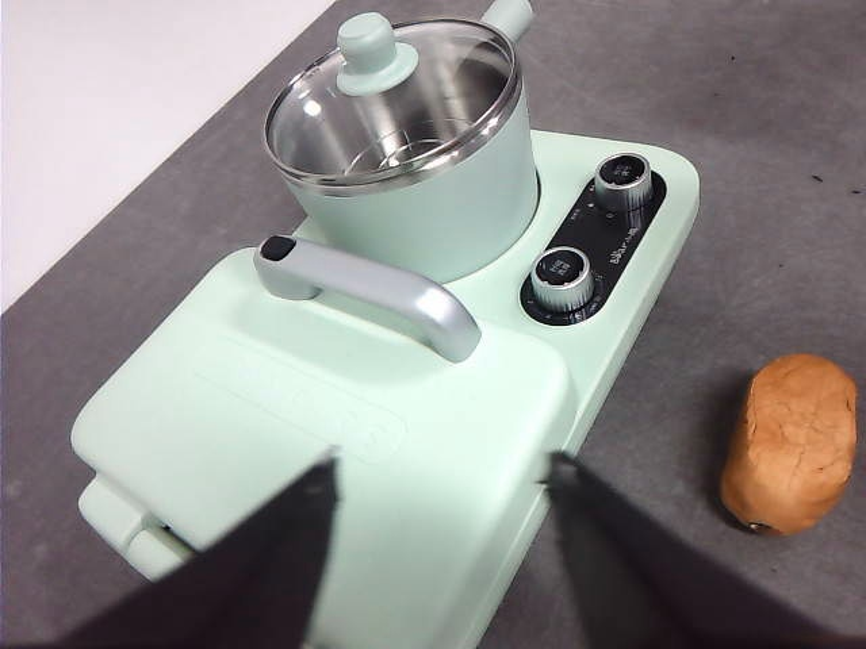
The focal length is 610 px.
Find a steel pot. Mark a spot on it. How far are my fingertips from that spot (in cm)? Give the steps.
Where the fingertips would meet: at (448, 472), depth ≈ 12.3 cm
Steel pot: at (386, 102), depth ≈ 36.5 cm
Forward = object depth - fingertip depth = 36.5 - 12.3 = 24.2 cm
Right of the fingertips ≈ -3.5 cm
Down from the fingertips ≈ -16.2 cm
Distance = √(forward² + right² + down²) = √(24.2² + (-3.5)² + (-16.2)²) = 29.3 cm
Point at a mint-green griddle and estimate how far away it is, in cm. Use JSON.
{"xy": [253, 381], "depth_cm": 33.5}
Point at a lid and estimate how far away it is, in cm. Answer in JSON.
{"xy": [440, 88], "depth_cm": 41.7}
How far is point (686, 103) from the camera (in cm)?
51.2
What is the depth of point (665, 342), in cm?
38.1
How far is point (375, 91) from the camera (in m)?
0.34
